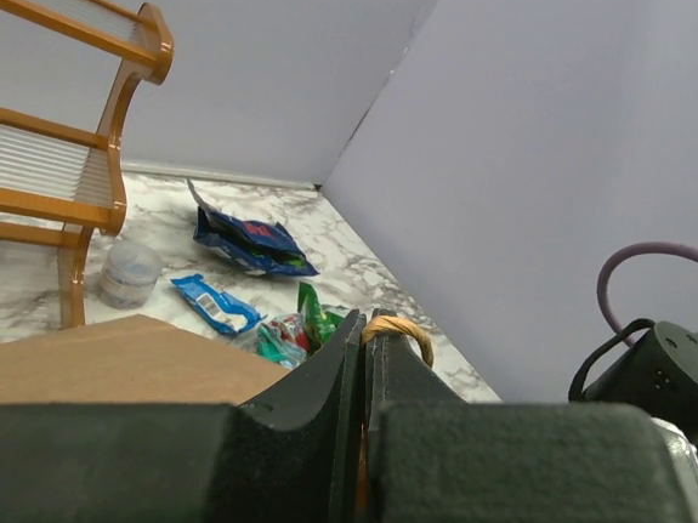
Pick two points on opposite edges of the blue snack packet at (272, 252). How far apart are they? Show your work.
Actual size ≈ 19.5 cm
Edges: (198, 216), (317, 274)
Apparent size = √((317 - 198)² + (274 - 216)²) = 132 px
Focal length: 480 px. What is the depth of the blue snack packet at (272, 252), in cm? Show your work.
Distance = focal length · actual size / apparent size = 480 · 19.5 / 132 = 70.9 cm
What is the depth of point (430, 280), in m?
0.992
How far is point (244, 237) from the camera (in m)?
0.683
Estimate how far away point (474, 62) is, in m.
0.916
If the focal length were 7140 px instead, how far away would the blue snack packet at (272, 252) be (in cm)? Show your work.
Distance = focal length · actual size / apparent size = 7140 · 19.5 / 132 = 1054.8 cm
